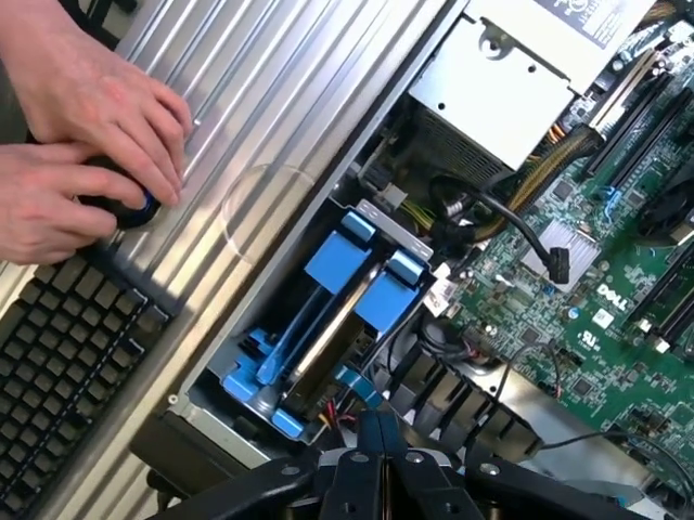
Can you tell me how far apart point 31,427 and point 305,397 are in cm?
30.9

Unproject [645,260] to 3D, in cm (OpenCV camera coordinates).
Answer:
(23.2, -0.3, 32.7)

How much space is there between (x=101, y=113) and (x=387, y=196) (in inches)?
8.43

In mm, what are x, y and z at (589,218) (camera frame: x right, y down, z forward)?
(189, -36, 330)

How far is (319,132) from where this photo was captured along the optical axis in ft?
1.210

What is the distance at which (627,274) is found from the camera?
12.97 inches

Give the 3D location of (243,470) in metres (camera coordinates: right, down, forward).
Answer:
(-0.051, 0.102, 0.211)

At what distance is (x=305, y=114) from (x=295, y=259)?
6.89 inches

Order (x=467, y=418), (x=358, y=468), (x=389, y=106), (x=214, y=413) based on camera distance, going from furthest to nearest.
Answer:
(x=467, y=418), (x=214, y=413), (x=389, y=106), (x=358, y=468)

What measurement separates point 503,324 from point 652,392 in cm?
12.8

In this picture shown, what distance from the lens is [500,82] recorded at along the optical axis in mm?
192

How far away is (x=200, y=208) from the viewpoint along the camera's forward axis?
38.2cm

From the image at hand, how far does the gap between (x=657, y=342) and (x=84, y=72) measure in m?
0.464

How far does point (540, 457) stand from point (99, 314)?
1.291 ft

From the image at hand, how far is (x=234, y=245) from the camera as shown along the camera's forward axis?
0.381 meters

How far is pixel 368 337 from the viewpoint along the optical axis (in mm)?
217

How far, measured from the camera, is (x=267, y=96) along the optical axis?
37.1 cm

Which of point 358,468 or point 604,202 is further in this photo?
point 604,202

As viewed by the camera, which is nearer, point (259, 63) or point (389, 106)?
point (389, 106)

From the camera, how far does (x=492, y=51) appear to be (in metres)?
0.193

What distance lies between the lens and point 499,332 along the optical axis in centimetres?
34.1

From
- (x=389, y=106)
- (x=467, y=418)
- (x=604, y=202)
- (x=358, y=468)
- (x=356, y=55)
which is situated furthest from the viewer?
(x=356, y=55)

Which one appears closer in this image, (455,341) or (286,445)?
(286,445)
